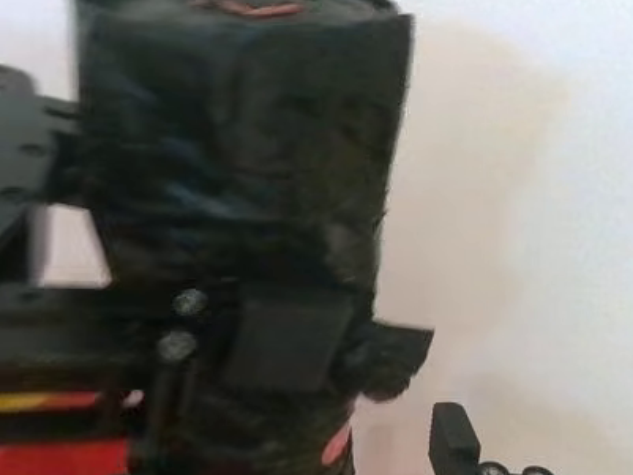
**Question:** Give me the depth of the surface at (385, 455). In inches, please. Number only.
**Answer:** 9.0

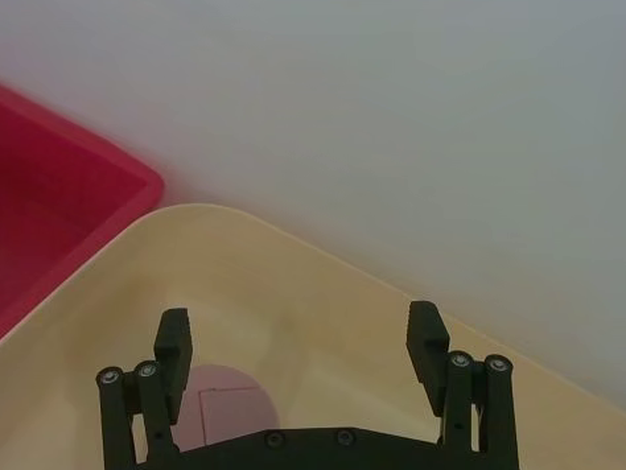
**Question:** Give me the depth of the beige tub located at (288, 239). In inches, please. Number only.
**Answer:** 10.7

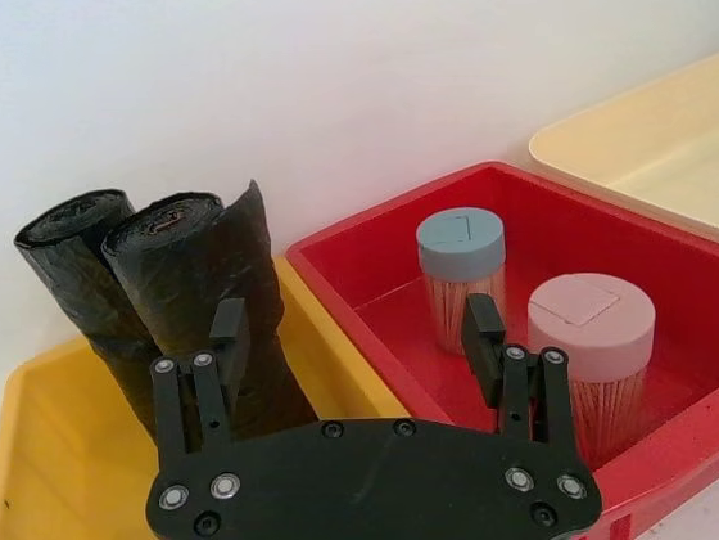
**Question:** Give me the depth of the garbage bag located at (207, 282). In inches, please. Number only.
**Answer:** 7.1

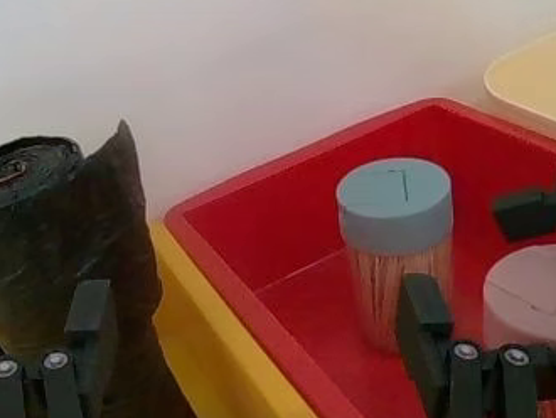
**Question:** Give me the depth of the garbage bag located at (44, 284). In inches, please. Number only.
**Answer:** 7.1

